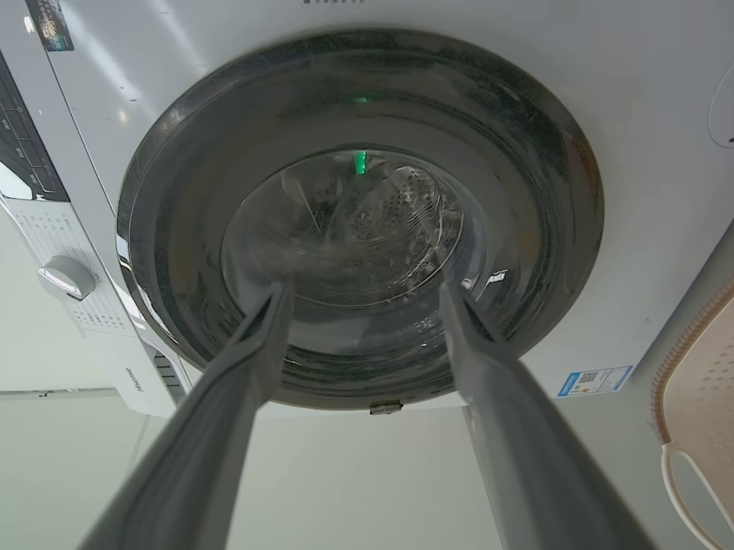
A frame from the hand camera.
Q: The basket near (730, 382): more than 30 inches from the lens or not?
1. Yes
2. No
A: 2
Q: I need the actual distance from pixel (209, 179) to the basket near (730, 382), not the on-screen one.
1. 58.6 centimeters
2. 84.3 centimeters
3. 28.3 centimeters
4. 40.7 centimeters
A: 1
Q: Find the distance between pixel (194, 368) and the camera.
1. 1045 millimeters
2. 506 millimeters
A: 2
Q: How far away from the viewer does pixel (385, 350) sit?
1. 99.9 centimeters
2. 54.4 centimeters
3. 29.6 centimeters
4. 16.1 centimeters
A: 2
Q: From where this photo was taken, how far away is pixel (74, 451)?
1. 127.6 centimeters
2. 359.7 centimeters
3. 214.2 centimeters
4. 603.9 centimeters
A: 1
